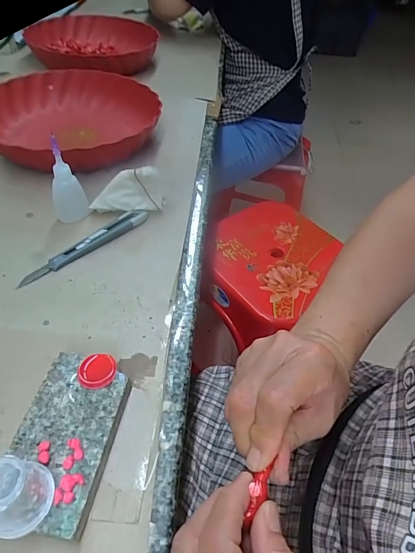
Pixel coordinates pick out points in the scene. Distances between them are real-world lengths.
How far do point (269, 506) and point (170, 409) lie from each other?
0.108m

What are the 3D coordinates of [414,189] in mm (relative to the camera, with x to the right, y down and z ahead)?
(196, -83, 346)

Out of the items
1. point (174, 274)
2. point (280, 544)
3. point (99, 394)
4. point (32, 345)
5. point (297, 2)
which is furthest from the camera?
point (297, 2)

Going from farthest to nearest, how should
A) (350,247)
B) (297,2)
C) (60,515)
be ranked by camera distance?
(297,2)
(350,247)
(60,515)

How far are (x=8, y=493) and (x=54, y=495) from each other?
1.41 inches

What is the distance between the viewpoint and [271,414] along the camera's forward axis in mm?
195

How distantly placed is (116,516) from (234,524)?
0.105 metres

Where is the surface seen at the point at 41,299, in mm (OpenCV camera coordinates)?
(-155, 21, 339)

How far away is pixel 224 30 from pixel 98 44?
1.136ft

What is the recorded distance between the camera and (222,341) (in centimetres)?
121.5

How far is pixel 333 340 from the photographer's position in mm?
283

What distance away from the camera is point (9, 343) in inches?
12.01

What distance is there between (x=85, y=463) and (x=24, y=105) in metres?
0.555

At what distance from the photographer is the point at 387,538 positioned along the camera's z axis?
17.7 centimetres

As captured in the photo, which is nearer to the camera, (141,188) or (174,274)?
(174,274)

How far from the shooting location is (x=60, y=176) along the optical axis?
378 mm

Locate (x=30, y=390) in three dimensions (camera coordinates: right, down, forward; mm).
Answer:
(-136, 87, 280)

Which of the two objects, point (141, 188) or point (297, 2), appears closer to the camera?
point (141, 188)

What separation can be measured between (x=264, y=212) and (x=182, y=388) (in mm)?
627

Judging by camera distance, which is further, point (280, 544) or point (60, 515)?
point (60, 515)

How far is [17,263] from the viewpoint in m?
0.371

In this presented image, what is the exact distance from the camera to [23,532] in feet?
0.669

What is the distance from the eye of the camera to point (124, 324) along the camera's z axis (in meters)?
0.323
